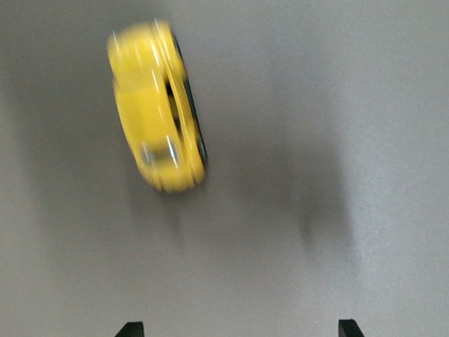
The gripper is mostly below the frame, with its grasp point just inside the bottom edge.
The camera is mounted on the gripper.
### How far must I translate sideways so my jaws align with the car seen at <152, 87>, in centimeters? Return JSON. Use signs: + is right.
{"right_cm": -5.8}

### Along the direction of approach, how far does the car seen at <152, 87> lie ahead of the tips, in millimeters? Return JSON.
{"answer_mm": 54}

